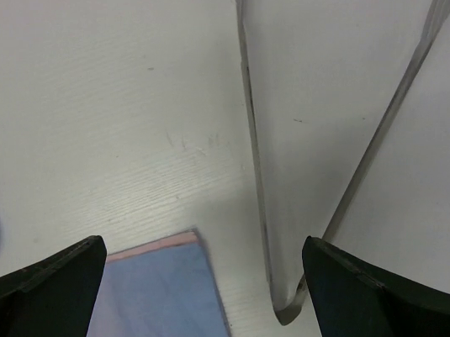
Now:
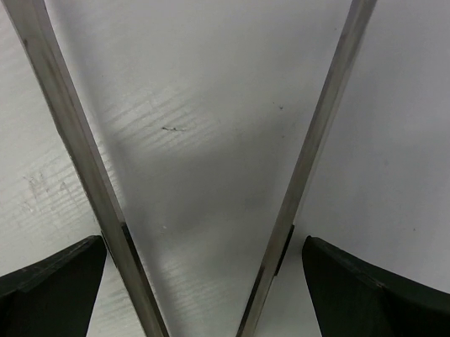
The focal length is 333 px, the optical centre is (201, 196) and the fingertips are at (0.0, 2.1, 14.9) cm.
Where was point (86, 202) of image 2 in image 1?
[239, 156]
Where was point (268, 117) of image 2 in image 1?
[355, 123]
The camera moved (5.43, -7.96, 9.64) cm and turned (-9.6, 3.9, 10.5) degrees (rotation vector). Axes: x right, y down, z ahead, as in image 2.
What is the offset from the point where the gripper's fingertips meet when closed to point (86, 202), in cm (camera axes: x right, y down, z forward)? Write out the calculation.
Match in image 1: (239, 156)
Lens distortion: small
Without the rotation = (239, 156) rotated by (9.6, -3.9, -10.5) degrees = (204, 94)
Disparity in x = 204 - 86 = 118 px
Pixels from centre = 204 - 201 = 3 px
Depth = (focal length × move right - pixels from centre × move ahead) / disparity = (333 × 5.43 - 3 × 9.64) / 118 = (1808.19 - 28.92) / 118 = 1779.27 / 118 = 15.1 cm
Right of the camera = (x - centre x) × depth / focal length = (86 - 201) × 15.1 / 333 = -5.2 cm
Down from the camera = (y - centre y) × depth / focal length = (202 - 196) × 15.1 / 333 = 0.3 cm
Offset = (right, down, depth) - fingertips = (-5.2, 0.3, 15.1) - (0.0, 2.1, 14.9) = (-5.2, -1.8, 0.2) cm
Is that point where the fingertips would close? no
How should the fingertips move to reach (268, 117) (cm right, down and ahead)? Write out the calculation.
Match in image 1: (355, 123)
Lens distortion: small
Without the rotation = (355, 123) rotated by (9.6, -3.9, -10.5) degrees = (315, 39)
Disparity in y = 39 - 117 = -78 px
Pixels from centre = 39 - 196 = -157 px
Depth = (focal length × move down - pixels from centre × move ahead) / disparity = (333 × (-7.96) - (-157) × 9.64) / (-78) = (-2650.68 - (-1513.48)) / (-78) = -1137.2 / (-78) = 14.6 cm
Right of the camera = (x - centre x) × depth / focal length = (268 - 201) × 14.6 / 333 = 2.9 cm
Down from the camera = (y - centre y) × depth / focal length = (117 - 196) × 14.6 / 333 = -3.5 cm
Offset = (right, down, depth) - fingertips = (2.9, -3.5, 14.6) - (0.0, 2.1, 14.9) = (2.9, -5.6, -0.3) cm
Is that point where the fingertips would close? no
